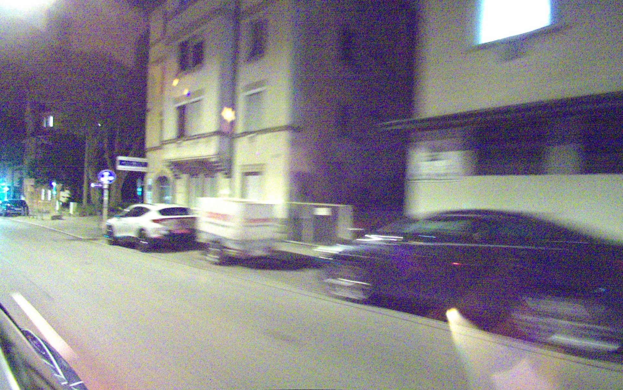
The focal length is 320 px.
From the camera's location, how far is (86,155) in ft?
114

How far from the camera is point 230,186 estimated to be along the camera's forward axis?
1371 centimetres

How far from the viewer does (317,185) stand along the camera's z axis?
1299 cm

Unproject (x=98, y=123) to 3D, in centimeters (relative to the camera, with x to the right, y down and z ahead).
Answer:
(-1460, -478, 2268)

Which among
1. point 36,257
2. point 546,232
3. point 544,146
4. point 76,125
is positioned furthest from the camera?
point 76,125

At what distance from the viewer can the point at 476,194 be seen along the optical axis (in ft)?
24.4

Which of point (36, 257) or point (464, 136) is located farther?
point (36, 257)

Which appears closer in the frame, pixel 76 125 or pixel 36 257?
pixel 36 257

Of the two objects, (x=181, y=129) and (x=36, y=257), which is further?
(x=181, y=129)

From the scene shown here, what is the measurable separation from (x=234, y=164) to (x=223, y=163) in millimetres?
483

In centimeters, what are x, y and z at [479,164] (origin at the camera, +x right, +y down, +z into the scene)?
(396, -66, 744)

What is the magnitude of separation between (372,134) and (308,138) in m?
5.00

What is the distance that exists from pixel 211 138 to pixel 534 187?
1123cm

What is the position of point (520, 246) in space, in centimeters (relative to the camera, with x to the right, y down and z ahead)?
(247, 59, 374)

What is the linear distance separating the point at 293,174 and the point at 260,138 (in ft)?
6.81

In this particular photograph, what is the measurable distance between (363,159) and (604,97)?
10.1 m

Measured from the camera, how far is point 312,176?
42.0ft

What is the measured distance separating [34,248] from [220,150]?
727cm

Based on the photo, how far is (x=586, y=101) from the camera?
561 cm

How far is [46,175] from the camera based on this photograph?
106 ft

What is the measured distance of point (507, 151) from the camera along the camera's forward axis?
40.0 feet

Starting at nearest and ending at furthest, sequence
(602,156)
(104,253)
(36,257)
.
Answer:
(602,156) → (36,257) → (104,253)

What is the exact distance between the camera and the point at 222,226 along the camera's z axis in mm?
8050
